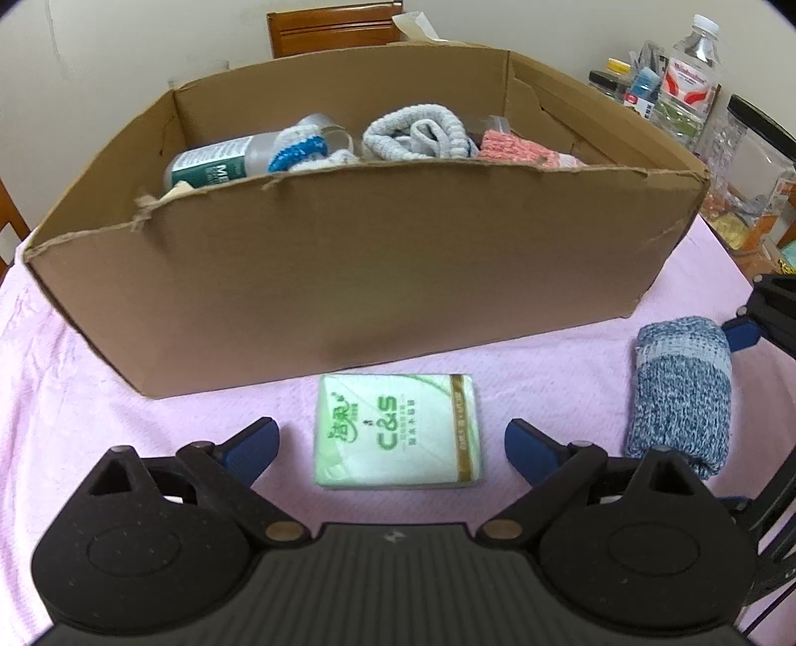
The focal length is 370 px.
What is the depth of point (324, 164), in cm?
14.7
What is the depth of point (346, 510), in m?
0.134
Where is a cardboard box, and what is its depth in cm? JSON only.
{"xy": [348, 278], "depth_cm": 11.9}
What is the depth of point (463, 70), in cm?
24.2
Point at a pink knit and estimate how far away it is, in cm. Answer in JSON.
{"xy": [517, 147], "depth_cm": 18.3}
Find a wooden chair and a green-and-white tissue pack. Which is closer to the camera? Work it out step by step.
Wooden chair: at (333, 27), depth ≈ 74.8 cm
Green-and-white tissue pack: at (398, 430), depth ≈ 13.6 cm
Compare the depths: 13.6 < 74.8
Closer to the camera: green-and-white tissue pack
